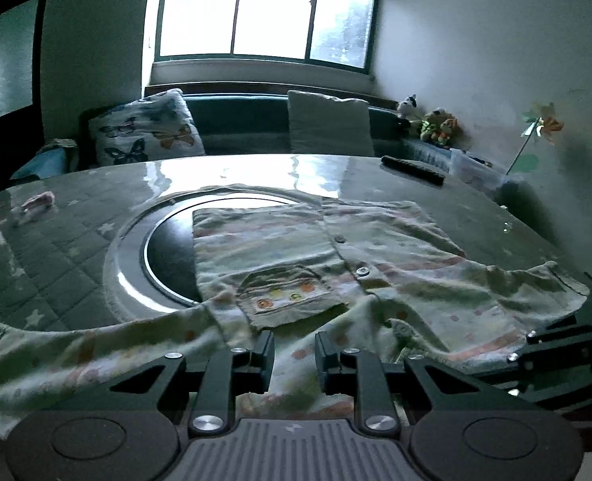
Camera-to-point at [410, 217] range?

426 millimeters.

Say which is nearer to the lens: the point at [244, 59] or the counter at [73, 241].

The counter at [73, 241].

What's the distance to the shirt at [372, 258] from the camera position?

319 millimeters.

